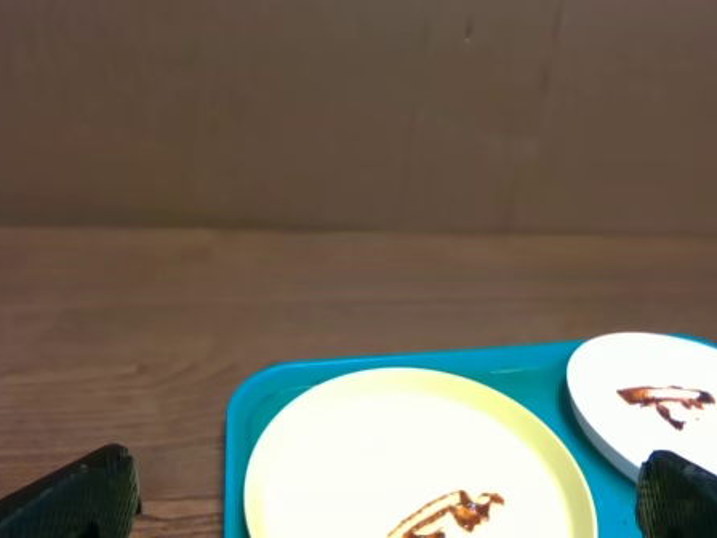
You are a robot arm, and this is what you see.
**Was the camera aimed too far right to have the tray near x=522, y=370 centred?**
No

**Suppose you trimmed away the left half of the picture. Would most of the tray near x=522, y=370 remain?**
Yes

